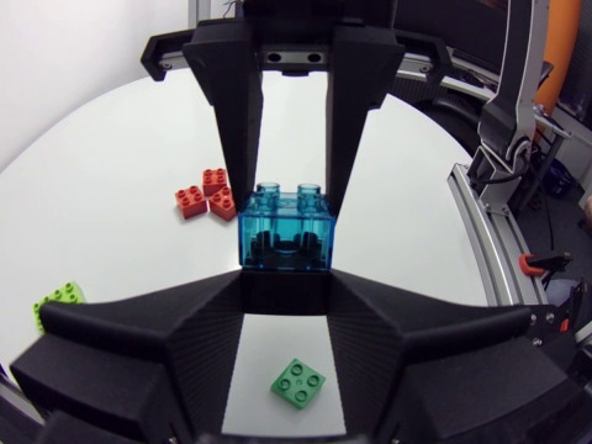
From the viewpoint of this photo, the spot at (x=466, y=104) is 112.7 centimeters away.
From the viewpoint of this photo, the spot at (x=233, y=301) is 8.5 centimeters away.
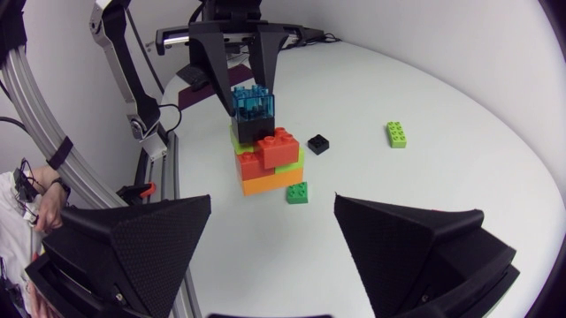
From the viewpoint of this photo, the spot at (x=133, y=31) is 184.1 centimeters away.
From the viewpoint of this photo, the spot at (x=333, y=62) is 72.8 centimeters away.
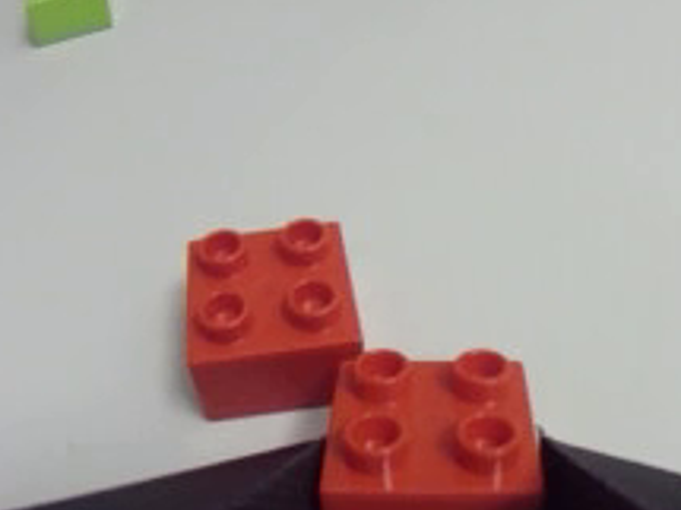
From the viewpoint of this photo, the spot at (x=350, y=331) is 12.9 centimeters away.
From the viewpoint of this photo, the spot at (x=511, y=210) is 17.8 centimeters away.
